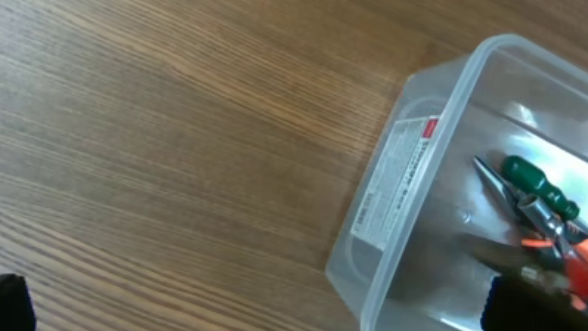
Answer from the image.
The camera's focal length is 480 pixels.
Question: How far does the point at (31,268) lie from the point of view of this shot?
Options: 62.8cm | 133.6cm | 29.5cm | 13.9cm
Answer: 29.5cm

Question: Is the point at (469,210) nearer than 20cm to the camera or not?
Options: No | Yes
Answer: No

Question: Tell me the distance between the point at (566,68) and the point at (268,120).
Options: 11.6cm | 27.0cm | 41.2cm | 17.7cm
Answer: 17.7cm

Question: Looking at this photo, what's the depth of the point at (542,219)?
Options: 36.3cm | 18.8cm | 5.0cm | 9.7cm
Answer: 36.3cm

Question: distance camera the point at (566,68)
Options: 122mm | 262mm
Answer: 262mm

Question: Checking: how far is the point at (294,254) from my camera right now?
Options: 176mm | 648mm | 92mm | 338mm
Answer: 338mm

